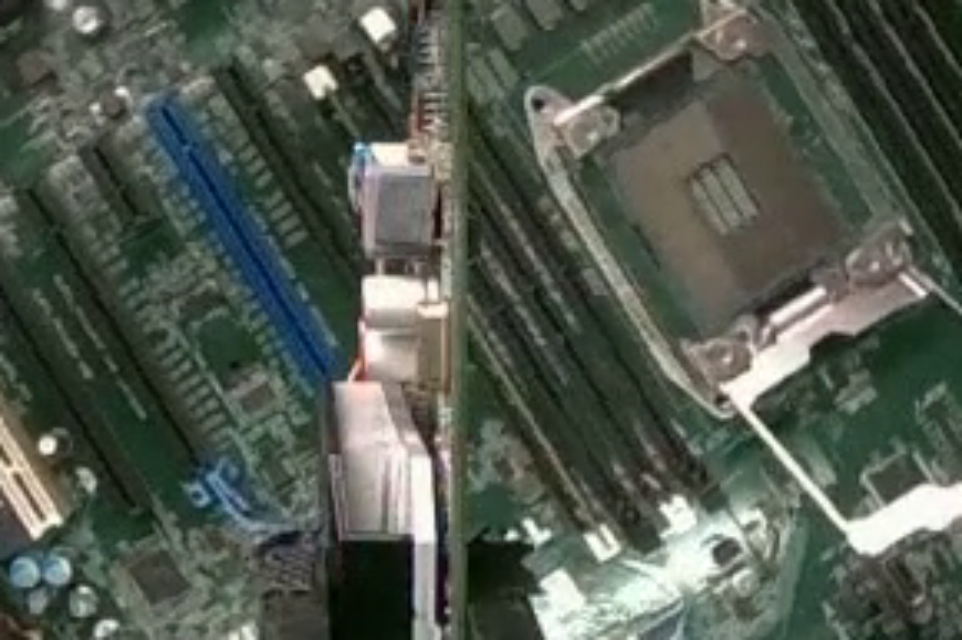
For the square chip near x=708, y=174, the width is 47 mm.
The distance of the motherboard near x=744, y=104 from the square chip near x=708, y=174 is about 21 mm.
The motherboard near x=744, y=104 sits 350 mm from the camera.
